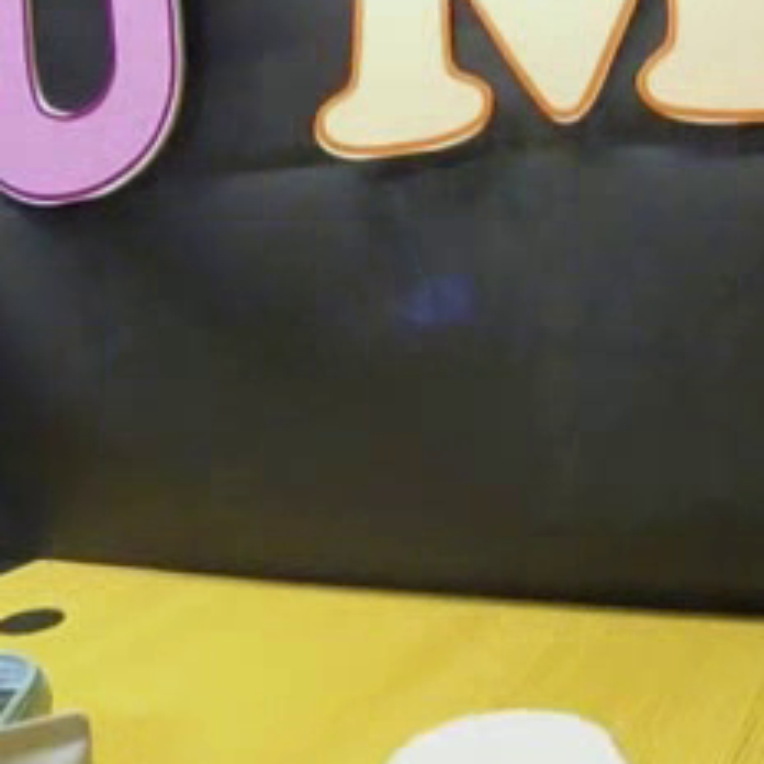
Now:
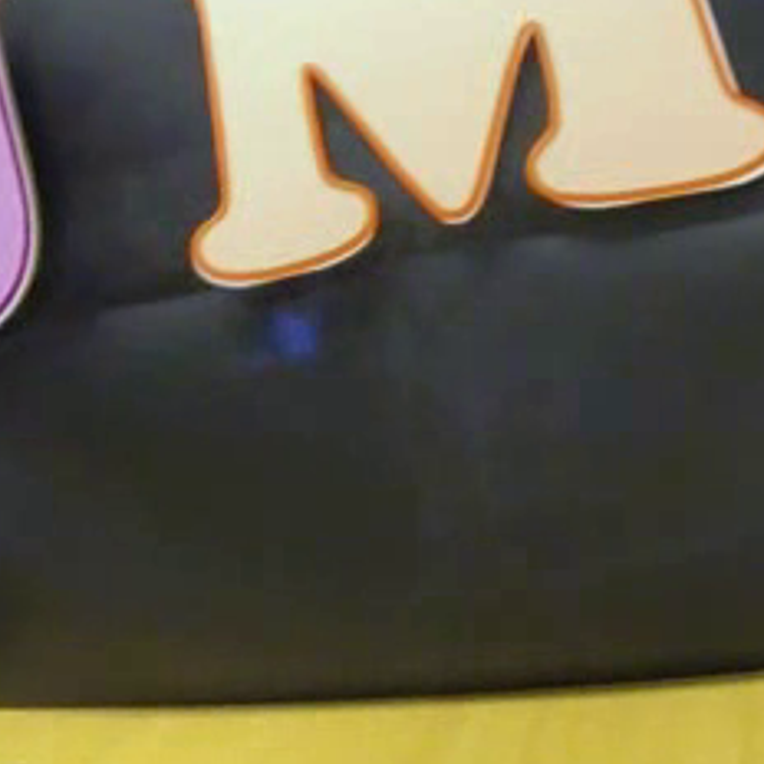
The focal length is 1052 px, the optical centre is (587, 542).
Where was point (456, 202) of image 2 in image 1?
[566, 104]
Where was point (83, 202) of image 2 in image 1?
[226, 77]
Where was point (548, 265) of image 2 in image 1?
[648, 173]
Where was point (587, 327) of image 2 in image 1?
[678, 237]
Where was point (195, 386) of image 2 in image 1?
[301, 255]
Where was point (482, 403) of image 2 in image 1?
[565, 302]
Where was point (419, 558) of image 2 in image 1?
[481, 450]
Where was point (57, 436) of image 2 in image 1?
[165, 295]
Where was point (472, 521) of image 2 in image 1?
[538, 419]
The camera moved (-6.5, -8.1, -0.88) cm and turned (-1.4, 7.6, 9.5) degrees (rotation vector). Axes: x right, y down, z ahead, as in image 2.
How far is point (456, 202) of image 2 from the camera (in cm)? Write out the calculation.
In image 1: (566, 104)
Lens distortion: too large to triangulate
Estimated depth ≈ 61.7 cm
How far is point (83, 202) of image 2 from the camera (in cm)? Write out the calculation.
In image 1: (226, 77)
Lens distortion: too large to triangulate
Estimated depth ≈ 63.2 cm
